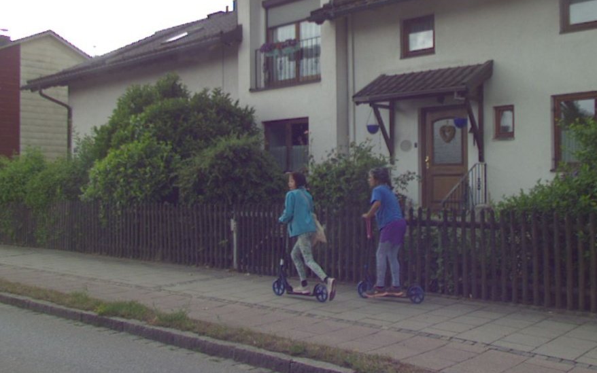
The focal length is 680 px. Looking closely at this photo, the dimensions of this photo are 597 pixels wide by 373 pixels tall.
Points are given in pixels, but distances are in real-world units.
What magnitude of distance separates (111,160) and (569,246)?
8434 mm

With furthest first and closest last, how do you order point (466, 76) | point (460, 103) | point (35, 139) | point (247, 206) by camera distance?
point (35, 139)
point (460, 103)
point (466, 76)
point (247, 206)

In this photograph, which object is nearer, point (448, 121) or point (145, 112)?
point (448, 121)

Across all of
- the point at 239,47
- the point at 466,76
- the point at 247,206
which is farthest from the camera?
the point at 239,47

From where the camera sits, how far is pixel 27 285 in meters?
9.51

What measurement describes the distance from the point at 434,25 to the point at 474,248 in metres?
6.43

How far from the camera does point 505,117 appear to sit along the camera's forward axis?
12.5 m

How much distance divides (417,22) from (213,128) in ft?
15.1

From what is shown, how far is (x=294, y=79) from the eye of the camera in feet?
51.1

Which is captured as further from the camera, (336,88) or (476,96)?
(336,88)

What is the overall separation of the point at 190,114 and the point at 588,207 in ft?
29.6

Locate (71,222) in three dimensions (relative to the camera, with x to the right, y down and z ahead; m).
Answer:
(-4.60, 0.70, 13.64)

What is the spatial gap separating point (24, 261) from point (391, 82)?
767 centimetres

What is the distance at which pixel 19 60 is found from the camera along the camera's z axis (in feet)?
103

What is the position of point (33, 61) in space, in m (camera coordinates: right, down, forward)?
(-12.69, -5.82, 32.07)

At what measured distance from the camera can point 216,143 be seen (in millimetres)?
13648

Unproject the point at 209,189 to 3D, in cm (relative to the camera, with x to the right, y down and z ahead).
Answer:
(-147, 4, 1107)

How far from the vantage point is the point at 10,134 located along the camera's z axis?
31206 millimetres

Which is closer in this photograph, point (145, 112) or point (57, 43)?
point (145, 112)

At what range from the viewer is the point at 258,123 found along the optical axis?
15.7m

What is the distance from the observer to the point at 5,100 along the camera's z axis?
31072mm

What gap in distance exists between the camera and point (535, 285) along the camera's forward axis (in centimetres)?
729

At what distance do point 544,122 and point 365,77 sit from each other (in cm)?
394
